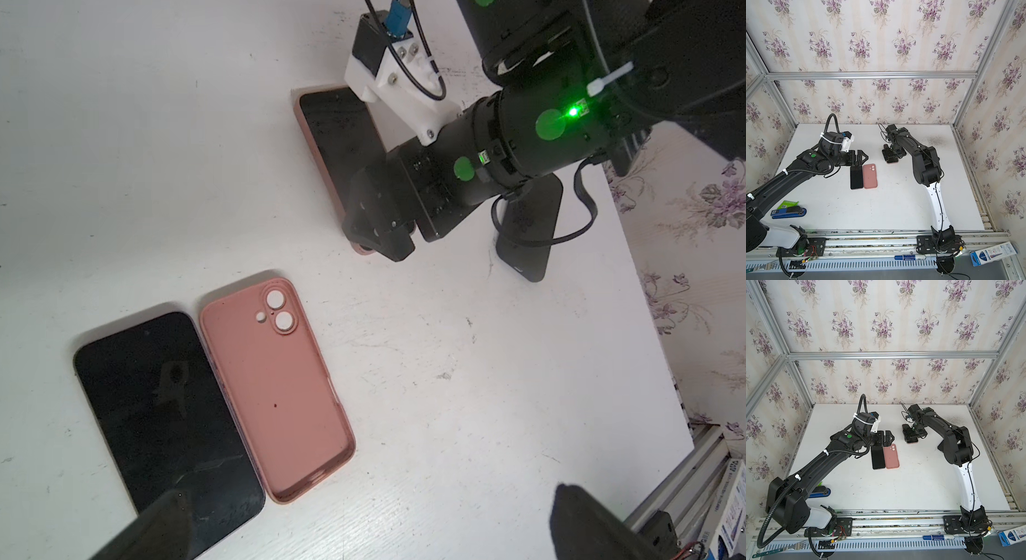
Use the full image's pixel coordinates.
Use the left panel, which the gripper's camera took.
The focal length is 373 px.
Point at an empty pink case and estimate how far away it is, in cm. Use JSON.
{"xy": [276, 389], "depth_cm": 29.0}
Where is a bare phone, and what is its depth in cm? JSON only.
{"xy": [168, 412], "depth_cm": 25.2}
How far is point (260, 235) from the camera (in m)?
0.31
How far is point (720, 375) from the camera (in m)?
0.59
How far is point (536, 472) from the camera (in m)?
0.40
